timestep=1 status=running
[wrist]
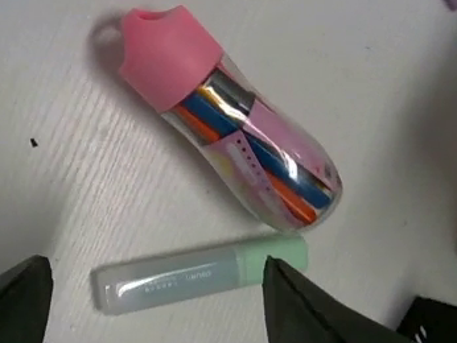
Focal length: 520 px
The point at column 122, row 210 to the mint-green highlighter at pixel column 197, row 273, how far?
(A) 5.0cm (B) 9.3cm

(A)

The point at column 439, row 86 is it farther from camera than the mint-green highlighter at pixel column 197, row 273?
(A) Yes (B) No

(A)

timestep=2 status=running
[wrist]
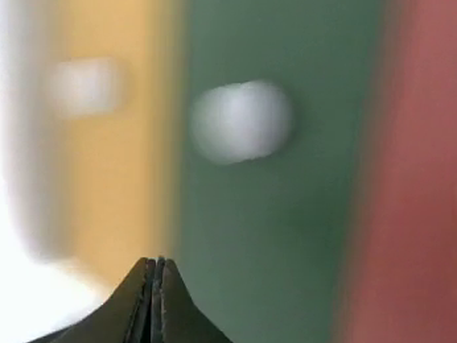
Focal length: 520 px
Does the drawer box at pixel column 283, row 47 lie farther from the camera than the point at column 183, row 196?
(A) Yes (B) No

(B)

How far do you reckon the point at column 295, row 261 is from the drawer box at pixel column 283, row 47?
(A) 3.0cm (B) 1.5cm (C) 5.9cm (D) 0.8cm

(C)

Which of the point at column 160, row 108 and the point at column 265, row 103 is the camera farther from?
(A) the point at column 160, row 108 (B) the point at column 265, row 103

(A)

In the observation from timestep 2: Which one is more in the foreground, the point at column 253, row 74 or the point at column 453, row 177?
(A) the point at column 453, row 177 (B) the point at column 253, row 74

(A)

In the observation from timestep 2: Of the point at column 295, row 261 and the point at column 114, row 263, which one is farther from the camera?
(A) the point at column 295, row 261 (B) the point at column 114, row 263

(B)

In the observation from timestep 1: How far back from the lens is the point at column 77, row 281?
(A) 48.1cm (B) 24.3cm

(B)

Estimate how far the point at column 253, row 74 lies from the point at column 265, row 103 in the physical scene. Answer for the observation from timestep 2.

1.0cm

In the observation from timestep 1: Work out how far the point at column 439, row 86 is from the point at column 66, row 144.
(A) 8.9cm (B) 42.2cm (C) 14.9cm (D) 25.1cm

(D)

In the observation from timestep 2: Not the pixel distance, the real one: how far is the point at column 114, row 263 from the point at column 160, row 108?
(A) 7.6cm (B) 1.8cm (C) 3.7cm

(A)

